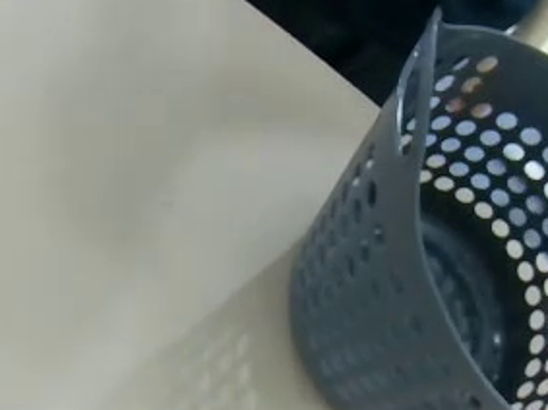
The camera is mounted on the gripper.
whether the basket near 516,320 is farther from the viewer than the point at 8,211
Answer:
Yes.
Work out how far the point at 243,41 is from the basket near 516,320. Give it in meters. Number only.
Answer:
0.321
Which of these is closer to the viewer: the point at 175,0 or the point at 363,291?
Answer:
point at 363,291
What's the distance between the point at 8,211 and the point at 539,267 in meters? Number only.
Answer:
0.399
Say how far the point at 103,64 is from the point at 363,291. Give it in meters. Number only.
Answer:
0.285
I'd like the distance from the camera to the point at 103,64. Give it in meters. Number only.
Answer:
0.530
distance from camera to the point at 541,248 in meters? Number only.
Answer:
0.520
